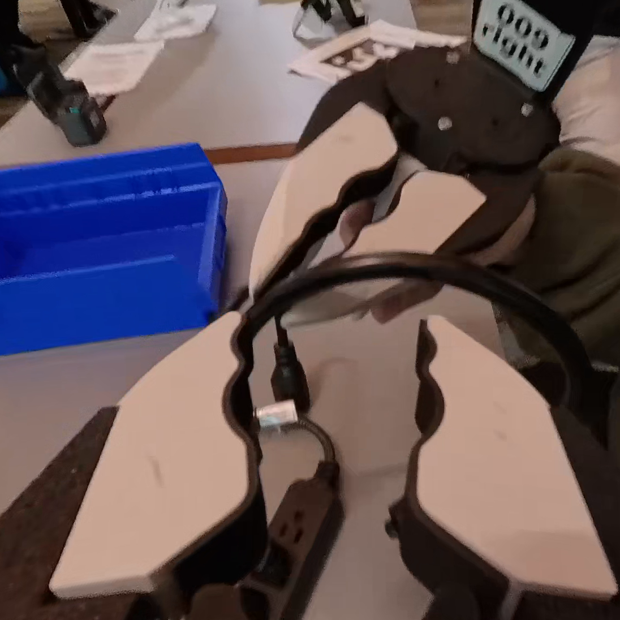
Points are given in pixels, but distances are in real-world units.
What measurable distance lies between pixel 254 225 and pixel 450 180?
44.6 centimetres

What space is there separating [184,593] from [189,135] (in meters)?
0.80

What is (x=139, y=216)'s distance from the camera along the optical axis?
608 millimetres

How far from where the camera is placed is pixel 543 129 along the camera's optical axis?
19.6cm

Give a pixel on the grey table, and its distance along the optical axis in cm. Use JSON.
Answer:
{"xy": [41, 413], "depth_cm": 43.8}

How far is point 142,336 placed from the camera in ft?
1.61

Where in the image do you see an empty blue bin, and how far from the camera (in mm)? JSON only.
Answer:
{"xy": [59, 248], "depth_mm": 622}

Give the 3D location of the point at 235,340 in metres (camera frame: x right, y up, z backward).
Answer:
(-0.018, -0.008, -0.113)

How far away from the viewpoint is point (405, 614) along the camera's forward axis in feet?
0.91

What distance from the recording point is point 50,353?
0.49m

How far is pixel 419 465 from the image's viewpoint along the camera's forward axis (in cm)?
7.5

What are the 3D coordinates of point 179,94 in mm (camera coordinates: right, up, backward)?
(-236, 390, -906)

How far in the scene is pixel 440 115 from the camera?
192 mm

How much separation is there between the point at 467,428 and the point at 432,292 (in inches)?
5.52

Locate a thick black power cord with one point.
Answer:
[470,278]

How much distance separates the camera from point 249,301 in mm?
505

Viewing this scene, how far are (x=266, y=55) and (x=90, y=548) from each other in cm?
108.1

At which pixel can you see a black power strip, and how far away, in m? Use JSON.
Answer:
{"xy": [300, 524], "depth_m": 0.303}
